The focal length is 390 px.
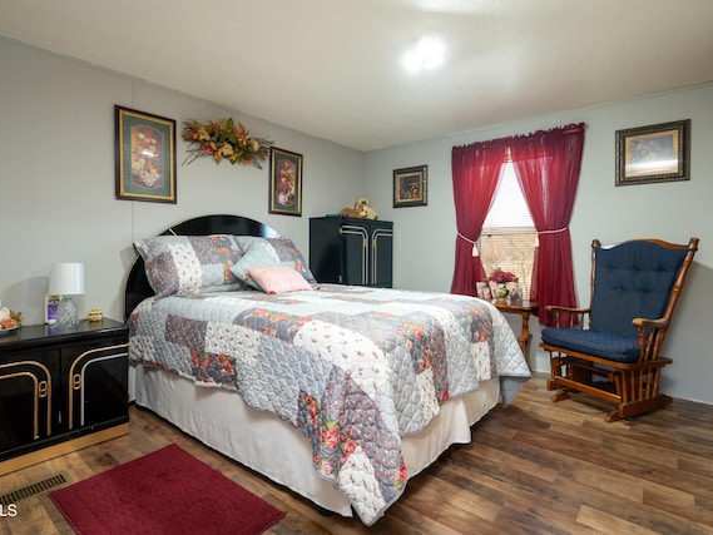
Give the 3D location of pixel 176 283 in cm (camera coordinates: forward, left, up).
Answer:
(263, 123, -11)

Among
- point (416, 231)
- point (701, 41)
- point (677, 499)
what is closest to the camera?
point (677, 499)

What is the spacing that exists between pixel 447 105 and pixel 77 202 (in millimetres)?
2965

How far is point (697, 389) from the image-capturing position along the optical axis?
119 inches

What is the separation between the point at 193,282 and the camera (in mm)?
2715

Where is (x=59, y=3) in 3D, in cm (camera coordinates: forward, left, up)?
(200, 154, 137)

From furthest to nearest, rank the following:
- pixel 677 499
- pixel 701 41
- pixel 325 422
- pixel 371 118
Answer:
pixel 371 118 > pixel 701 41 > pixel 677 499 > pixel 325 422

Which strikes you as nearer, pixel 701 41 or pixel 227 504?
pixel 227 504

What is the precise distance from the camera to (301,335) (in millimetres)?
1696

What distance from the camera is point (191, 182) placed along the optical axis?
3246 mm

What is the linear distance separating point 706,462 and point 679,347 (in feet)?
4.19

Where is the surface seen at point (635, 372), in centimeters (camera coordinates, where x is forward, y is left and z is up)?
(274, -195, -74)

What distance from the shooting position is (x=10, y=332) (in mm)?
2111

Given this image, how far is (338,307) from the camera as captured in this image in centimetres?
213

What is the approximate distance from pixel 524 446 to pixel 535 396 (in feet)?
3.03

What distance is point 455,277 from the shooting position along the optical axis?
13.8ft

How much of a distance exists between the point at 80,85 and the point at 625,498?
392cm

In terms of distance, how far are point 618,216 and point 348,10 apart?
2.78 meters

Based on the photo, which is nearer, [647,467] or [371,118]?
[647,467]

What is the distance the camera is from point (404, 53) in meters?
2.51

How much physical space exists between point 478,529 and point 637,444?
4.53 ft

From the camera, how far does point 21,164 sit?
93.3 inches
